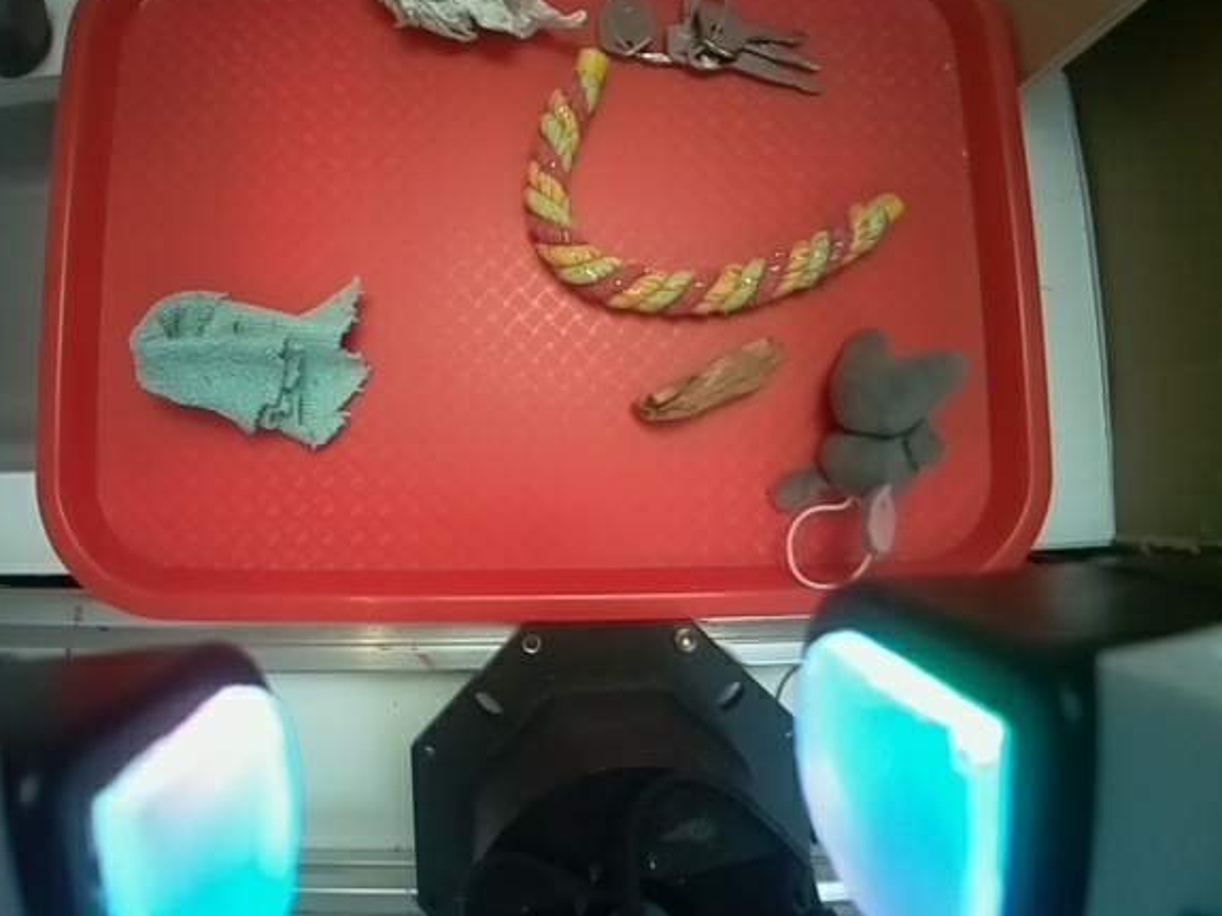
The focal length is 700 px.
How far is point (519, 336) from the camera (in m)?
0.288
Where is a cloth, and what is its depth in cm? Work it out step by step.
Location: (247, 360)
Endpoints: (136, 376), (363, 362)
Apparent span = √((363 − 136)² + (376 − 362)²) = 227 px
Actual span ≈ 8.5 cm
Depth = focal length × actual span / apparent span = 700 × 8.5 / 227 = 26.2 cm
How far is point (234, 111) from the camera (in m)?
0.291
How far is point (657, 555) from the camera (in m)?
0.284
